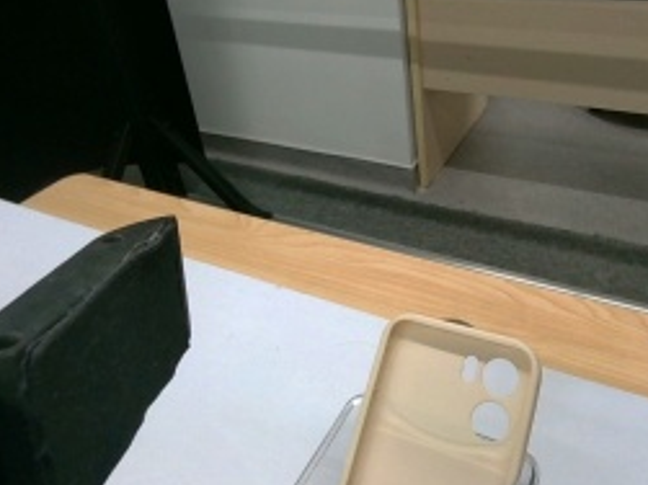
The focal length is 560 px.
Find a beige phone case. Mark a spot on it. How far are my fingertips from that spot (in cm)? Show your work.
Where the fingertips would meet: pixel (440, 233), depth ≈ 11.2 cm
Beige phone case: pixel (437, 455), depth ≈ 26.6 cm
Ahead = object depth − fingertip depth = 26.6 − 11.2 = 15.4 cm
Right of the fingertips ≈ 1.1 cm
Down from the fingertips ≈ 11.5 cm
Straight-line distance = √(ahead² + right² + down²) = √(15.4² + 1.1² + 11.5²) = 19.3 cm
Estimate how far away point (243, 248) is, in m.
0.557
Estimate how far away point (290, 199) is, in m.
1.776
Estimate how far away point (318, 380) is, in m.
0.390
